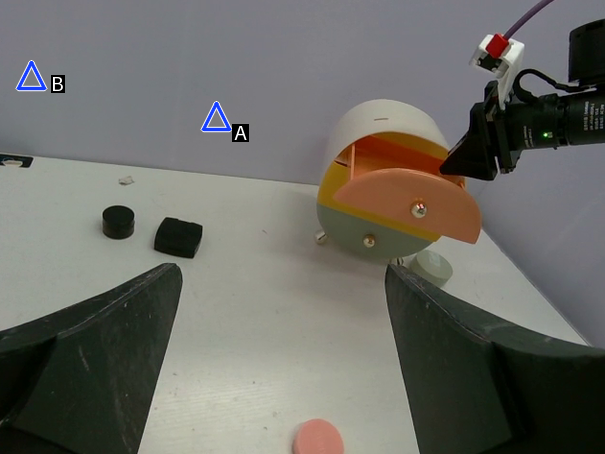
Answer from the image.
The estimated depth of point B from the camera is 57.4 cm.
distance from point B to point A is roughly 29.4 cm
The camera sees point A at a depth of 70.0 cm.
